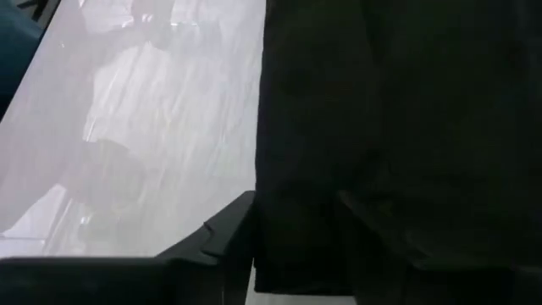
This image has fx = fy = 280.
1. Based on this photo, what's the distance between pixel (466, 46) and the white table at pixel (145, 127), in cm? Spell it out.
sixteen centimetres
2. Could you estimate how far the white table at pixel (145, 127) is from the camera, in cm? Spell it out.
fourteen centimetres
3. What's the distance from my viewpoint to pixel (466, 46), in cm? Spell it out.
thirteen centimetres
